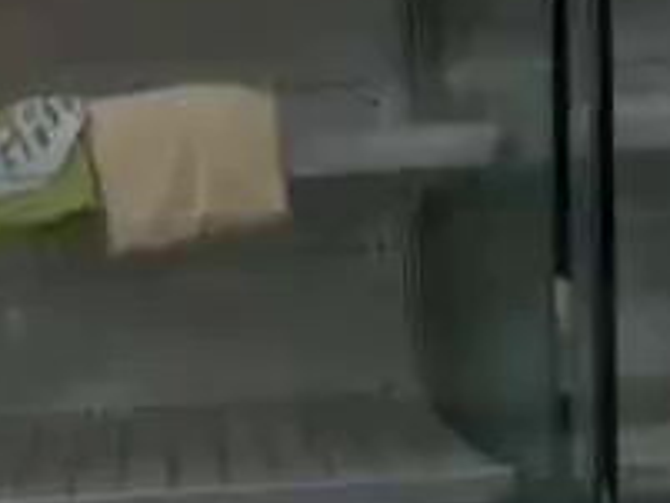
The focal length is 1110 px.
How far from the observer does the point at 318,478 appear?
47.07 inches

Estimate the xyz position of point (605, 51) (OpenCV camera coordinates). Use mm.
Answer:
(243, -181, 1104)

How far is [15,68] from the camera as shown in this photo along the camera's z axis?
1515mm

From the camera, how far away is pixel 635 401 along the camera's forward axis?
1.516 m

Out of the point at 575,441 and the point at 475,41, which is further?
the point at 475,41

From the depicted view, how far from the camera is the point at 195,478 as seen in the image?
1201 millimetres

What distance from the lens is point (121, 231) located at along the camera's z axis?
112.7cm

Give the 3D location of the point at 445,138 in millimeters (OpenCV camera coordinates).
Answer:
(109, -116, 1221)

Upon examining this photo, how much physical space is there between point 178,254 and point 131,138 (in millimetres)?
396

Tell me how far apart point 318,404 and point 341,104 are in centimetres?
41.6

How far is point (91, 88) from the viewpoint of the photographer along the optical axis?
1532 millimetres

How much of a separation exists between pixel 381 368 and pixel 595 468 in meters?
0.491

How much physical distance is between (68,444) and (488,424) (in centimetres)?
51.5

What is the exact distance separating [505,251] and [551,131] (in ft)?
0.615

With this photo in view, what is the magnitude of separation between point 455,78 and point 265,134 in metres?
0.343

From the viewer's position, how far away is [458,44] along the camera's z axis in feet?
4.589

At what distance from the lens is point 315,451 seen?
1.299m

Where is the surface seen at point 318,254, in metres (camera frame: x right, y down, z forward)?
(-0.028, 0.007, 1.552)

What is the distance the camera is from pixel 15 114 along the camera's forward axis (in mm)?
1138
